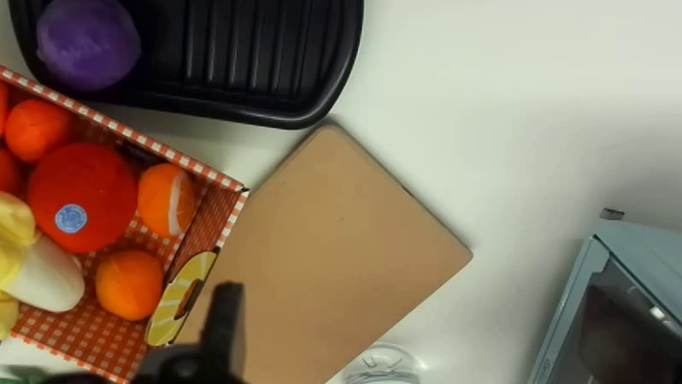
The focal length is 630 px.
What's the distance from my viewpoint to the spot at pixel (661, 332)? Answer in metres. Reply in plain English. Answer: The range from the camera to the spot at pixel (661, 332) is 0.13 m.
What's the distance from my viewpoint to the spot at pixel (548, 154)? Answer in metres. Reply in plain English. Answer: The range from the camera to the spot at pixel (548, 154) is 0.52 m.
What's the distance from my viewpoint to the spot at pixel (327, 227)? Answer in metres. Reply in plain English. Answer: The range from the camera to the spot at pixel (327, 227) is 0.53 m.
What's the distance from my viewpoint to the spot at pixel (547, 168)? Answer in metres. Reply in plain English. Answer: The range from the camera to the spot at pixel (547, 168) is 0.53 m.
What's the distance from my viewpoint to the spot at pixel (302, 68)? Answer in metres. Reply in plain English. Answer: The range from the camera to the spot at pixel (302, 68) is 0.49 m.
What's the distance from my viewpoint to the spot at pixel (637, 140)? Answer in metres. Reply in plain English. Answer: The range from the camera to the spot at pixel (637, 140) is 0.52 m.
